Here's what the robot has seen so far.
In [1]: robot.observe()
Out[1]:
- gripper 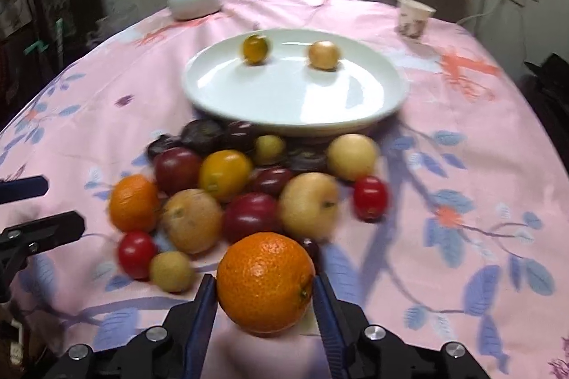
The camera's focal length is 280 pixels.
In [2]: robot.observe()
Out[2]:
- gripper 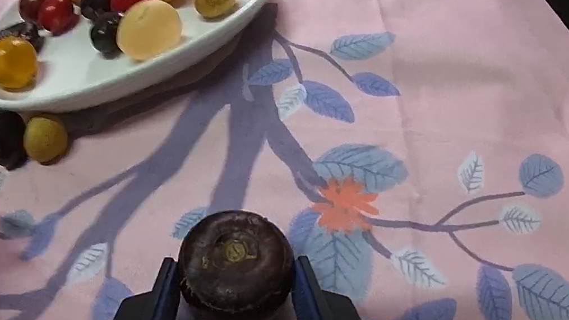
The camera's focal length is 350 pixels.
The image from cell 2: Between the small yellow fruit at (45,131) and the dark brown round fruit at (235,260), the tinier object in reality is the small yellow fruit.
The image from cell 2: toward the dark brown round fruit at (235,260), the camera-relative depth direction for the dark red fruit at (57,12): closer
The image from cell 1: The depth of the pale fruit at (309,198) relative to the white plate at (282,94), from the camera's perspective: closer.
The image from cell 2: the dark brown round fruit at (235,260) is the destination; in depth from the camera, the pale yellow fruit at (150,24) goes closer
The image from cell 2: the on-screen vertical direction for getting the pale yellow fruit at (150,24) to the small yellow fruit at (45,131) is down
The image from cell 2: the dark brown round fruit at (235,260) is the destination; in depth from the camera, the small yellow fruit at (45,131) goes closer
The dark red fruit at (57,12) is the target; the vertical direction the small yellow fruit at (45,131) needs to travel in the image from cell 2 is up.
